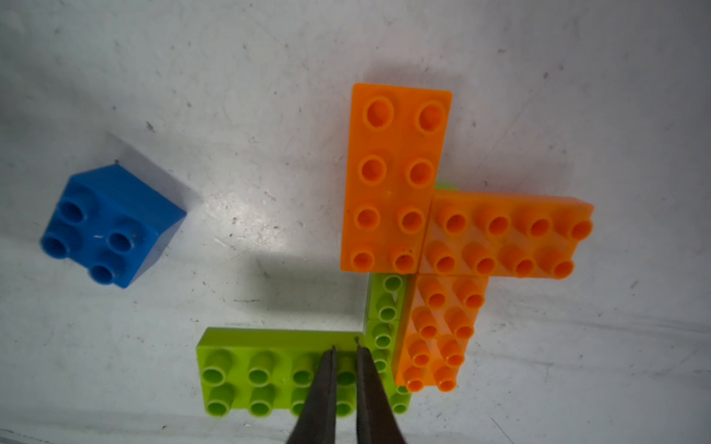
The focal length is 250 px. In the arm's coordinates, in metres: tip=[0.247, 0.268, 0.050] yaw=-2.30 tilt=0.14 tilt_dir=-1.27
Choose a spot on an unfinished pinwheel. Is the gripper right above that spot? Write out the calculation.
Unfinished pinwheel: at (441, 238)
Going straight down, the gripper lands at: (350, 361)
Offset right in the picture: about 0.036 m
Offset up in the picture: about 0.042 m
Picture right, in the arm's axes = (cos(yaw), sin(yaw)) = (cos(-2.30), sin(-2.30)) = (-0.666, -0.746)
Picture up, in the arm's axes = (-sin(yaw), cos(yaw)) = (0.746, -0.666)
Move = offset right * picture right + offset up * picture up = 0.036 * (-0.666, -0.746) + 0.042 * (0.746, -0.666) = (0.007, -0.055) m
New position = tip + move = (0.247, 0.268) + (0.007, -0.055) = (0.254, 0.213) m
Distance to move = sqrt(0.007^2 + (-0.055)^2) = 0.055 m
Lined up (within 0.02 m)? 0.055 >= 0.02, so no
